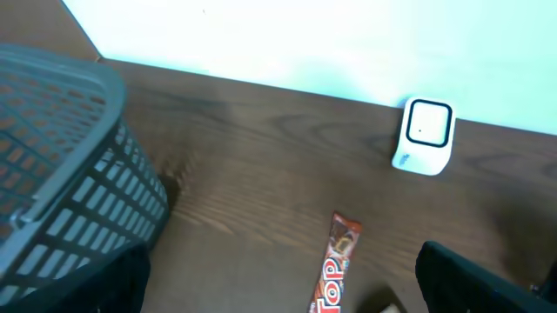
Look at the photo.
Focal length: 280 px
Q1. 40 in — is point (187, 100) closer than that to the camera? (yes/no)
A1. yes

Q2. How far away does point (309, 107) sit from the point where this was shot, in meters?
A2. Estimated at 0.632 m.

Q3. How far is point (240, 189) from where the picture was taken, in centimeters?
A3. 53.7 cm.

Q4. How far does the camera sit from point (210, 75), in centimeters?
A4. Maybe 70.0 cm.

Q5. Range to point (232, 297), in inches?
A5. I'd say 17.5 in.

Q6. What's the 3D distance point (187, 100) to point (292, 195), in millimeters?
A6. It's about 342 mm.

